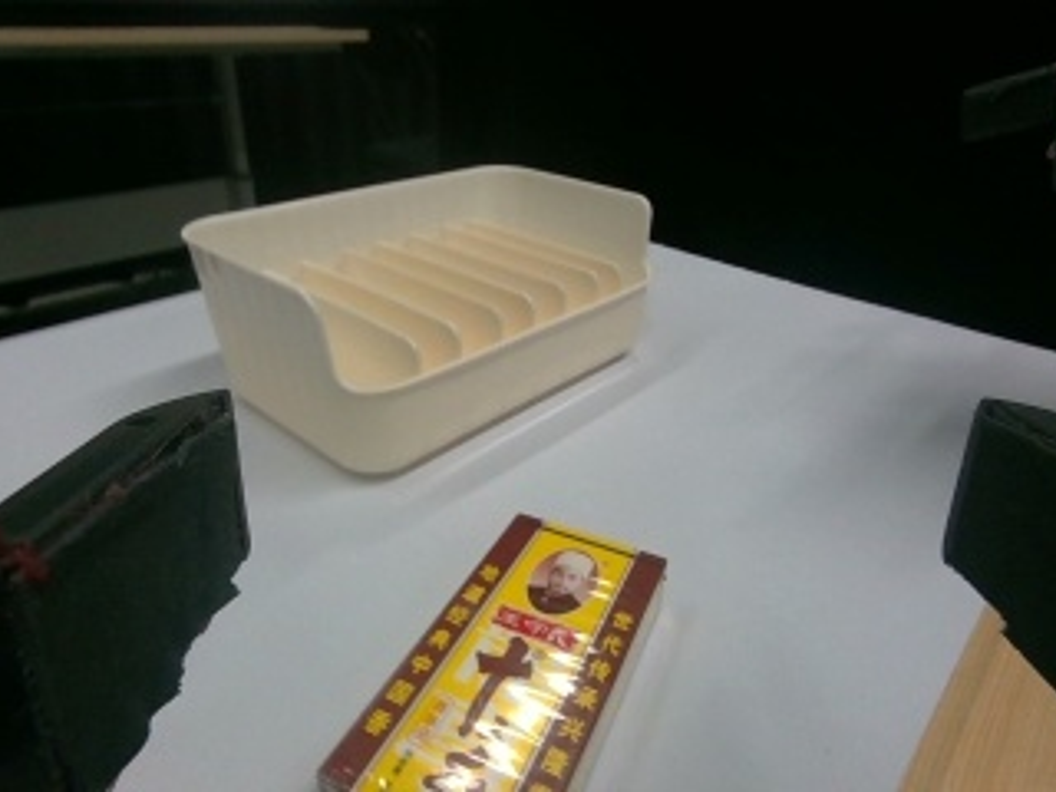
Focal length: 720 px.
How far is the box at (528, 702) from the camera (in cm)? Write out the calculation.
Physical span ≈ 6.1 cm
Opposite edges: (431, 627), (595, 754)
Span in the image = sqrt((595 - 431)^2 + (754 - 627)^2) = 207 px
Depth = focal length * physical span / span in the image = 720 * 6.1 / 207 = 21.2 cm
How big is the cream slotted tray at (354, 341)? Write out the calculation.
Physical span ≈ 24.1 cm
Opposite edges: (226, 358), (647, 279)
Span in the image = sqrt((647 - 226)^2 + (358 - 279)^2) = 428 px
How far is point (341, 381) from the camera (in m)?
0.293
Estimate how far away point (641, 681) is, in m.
0.237
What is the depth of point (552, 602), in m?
0.233
